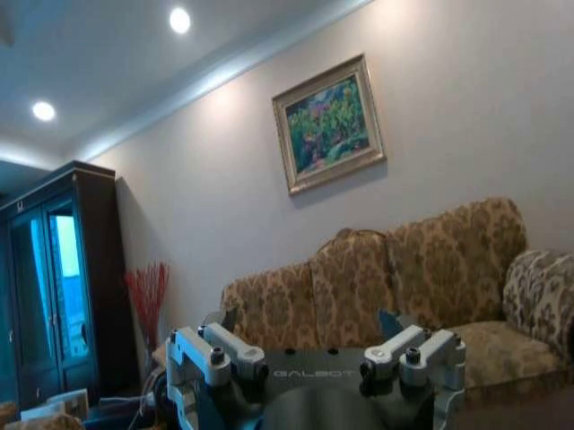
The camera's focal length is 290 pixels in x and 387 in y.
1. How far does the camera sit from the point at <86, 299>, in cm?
The depth is 248.7 centimeters.
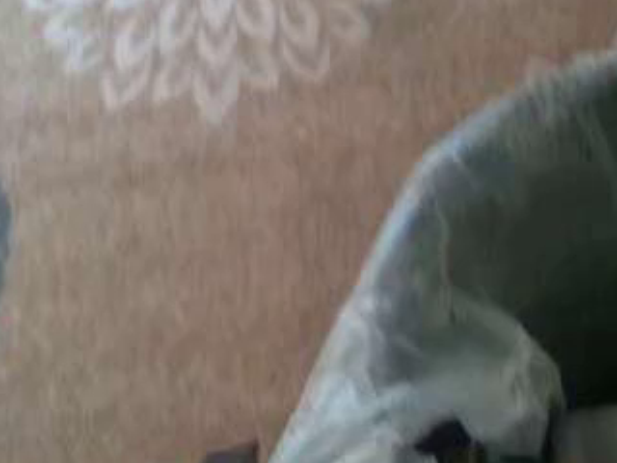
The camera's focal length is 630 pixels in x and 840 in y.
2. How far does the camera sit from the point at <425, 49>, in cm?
The depth is 61.4 centimeters.
